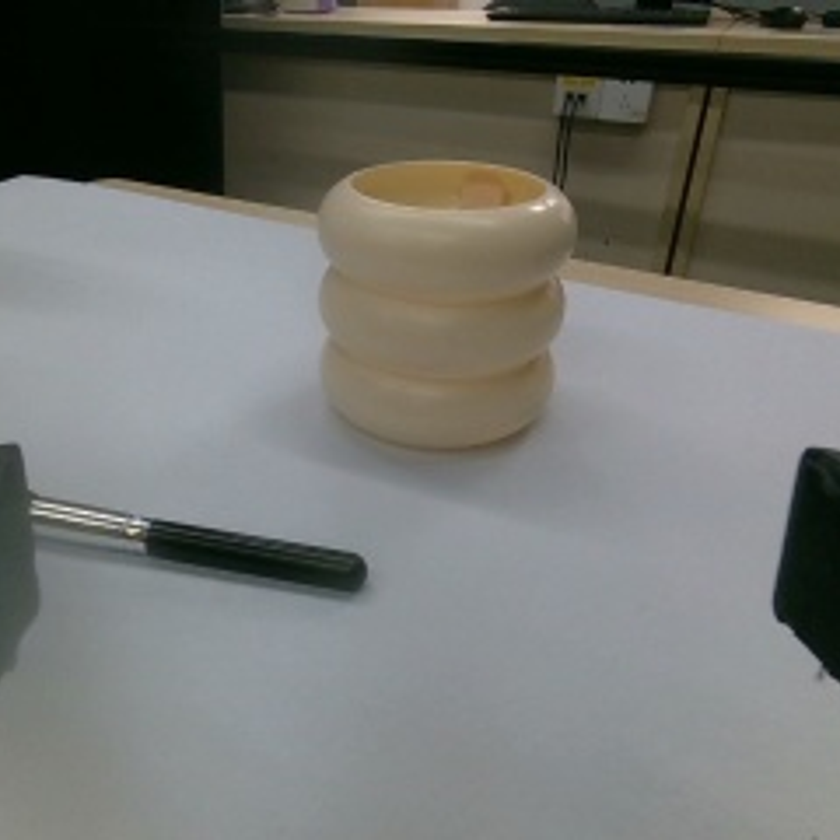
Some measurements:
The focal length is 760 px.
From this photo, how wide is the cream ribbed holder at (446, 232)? approximately 0.094 m
